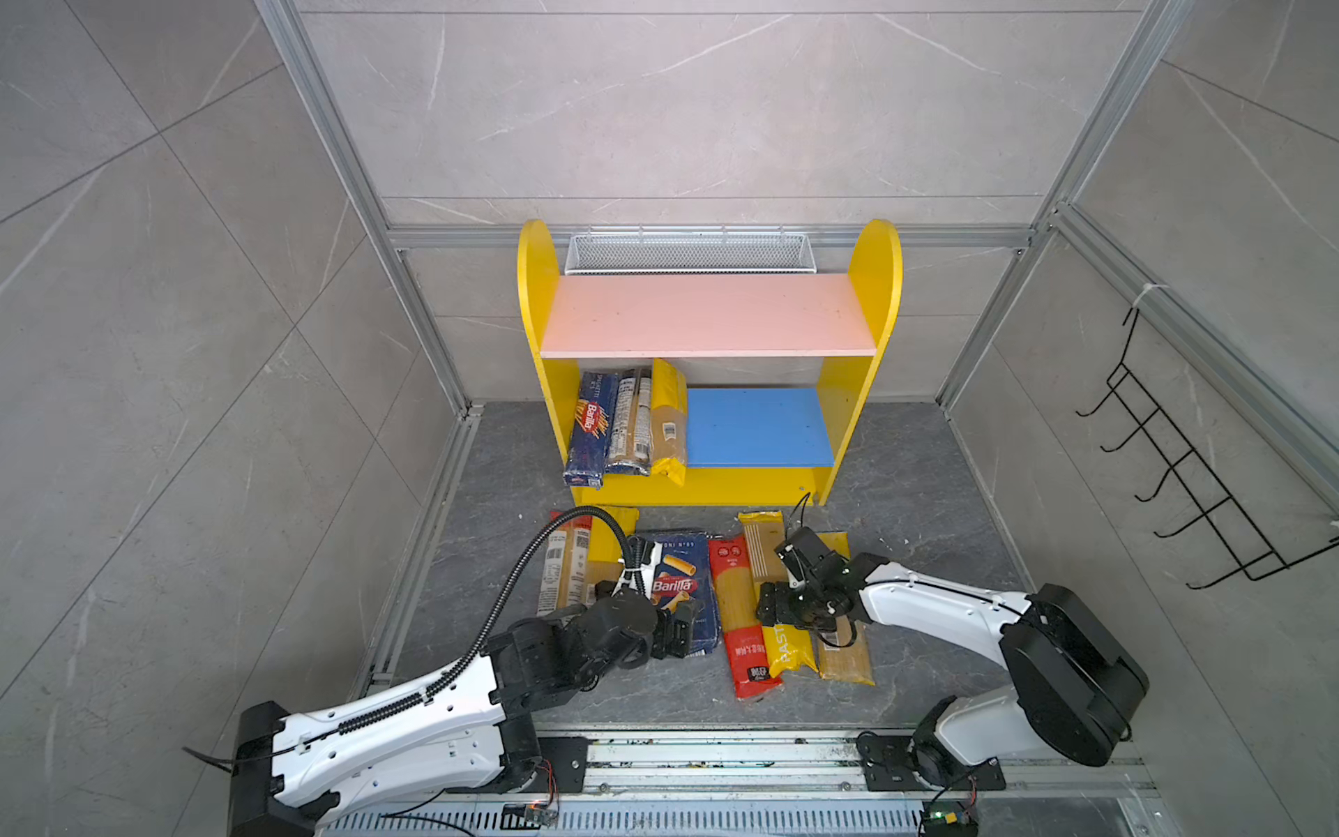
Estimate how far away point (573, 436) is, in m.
0.927
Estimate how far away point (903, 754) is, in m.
0.757
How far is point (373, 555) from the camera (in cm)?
91.1
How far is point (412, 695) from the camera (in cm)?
46.3
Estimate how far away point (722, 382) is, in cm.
120.6
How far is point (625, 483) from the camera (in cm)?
89.9
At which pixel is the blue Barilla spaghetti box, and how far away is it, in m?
(588, 445), 0.914 m
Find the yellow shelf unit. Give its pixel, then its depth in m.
(796, 351), 0.732 m
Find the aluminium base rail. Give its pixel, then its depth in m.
(727, 782), 0.741 m
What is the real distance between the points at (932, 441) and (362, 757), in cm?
115.0
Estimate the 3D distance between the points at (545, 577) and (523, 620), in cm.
38.1
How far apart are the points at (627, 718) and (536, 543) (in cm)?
43.8
